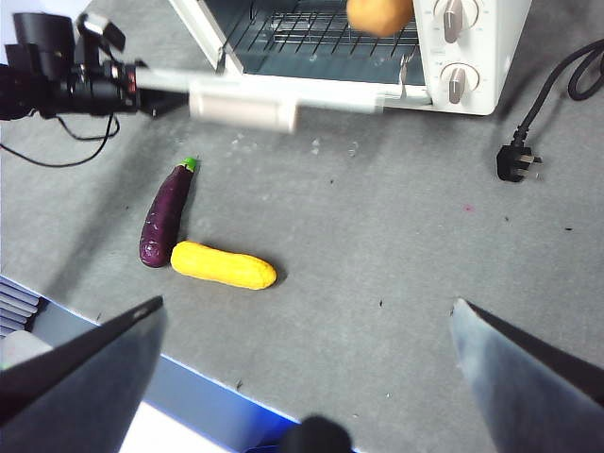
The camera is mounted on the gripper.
Going 40 cm along the direction the fingers point: short of the potato at [380, 18] still? Return a boolean.
False

how much up/down does the arm need to go, in the gripper frame, to face the potato at [380, 18] straight on
Roughly is fine.
Offset is 11 cm up.

The potato at [380, 18] is on the left or the right of the end effector?
From what I can see, right.

